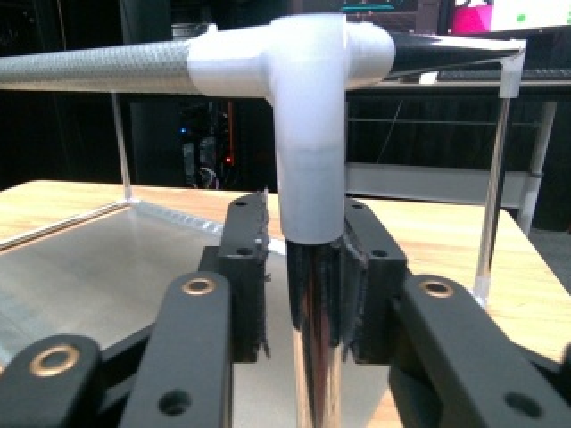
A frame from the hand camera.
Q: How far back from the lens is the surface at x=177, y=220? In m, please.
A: 0.5m
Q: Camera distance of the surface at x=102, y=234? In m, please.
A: 0.5m
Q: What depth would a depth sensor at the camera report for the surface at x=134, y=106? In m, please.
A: 1.5m
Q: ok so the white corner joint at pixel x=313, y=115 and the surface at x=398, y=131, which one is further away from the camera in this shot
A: the surface at x=398, y=131
